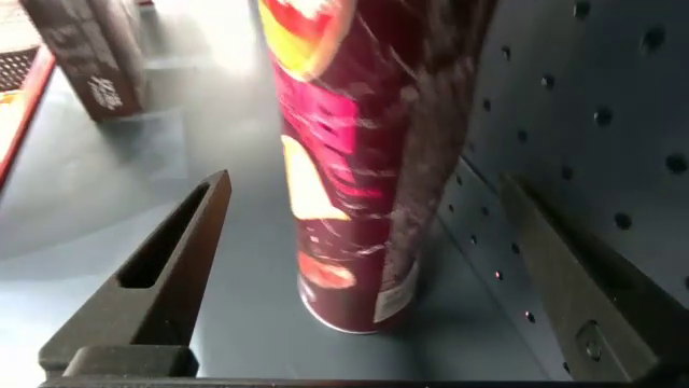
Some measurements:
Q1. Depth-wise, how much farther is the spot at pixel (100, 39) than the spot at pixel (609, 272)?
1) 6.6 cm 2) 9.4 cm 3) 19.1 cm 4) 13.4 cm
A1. 3)

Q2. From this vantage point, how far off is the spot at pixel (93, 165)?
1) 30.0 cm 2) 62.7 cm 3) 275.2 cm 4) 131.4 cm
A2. 1)

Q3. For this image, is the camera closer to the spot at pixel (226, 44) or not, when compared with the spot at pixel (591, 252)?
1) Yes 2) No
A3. 2)

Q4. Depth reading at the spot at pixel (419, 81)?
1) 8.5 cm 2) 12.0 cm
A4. 1)

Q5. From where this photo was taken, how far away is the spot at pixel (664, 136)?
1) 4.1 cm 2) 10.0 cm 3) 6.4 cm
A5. 2)

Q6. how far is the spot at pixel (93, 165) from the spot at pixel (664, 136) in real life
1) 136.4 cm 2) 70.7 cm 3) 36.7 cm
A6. 3)

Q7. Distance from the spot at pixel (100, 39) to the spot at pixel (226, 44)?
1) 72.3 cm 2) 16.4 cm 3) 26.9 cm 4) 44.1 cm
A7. 2)

